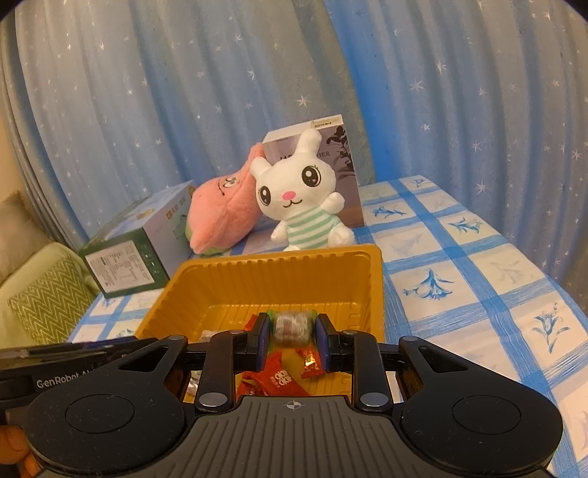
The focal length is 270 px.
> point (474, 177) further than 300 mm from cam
yes
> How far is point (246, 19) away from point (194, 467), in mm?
around 698 mm
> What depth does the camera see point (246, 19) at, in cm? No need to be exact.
around 44 cm
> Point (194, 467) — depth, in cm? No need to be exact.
around 4 cm
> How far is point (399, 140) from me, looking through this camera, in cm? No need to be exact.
around 58 cm
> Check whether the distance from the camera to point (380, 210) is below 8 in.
no
